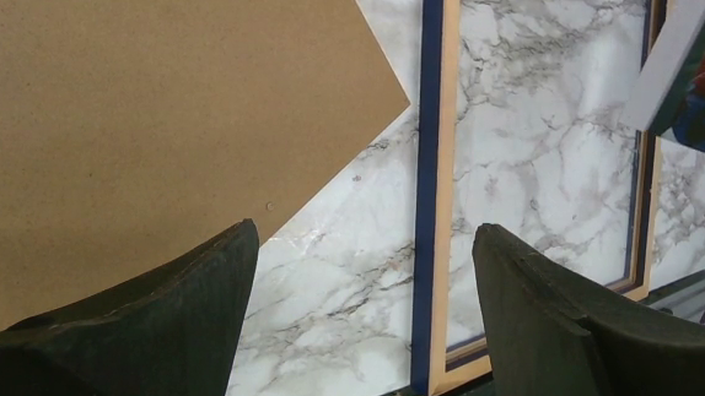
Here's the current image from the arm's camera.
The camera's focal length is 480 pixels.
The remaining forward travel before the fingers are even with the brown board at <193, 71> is ten centimetres.
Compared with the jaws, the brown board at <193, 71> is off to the left.
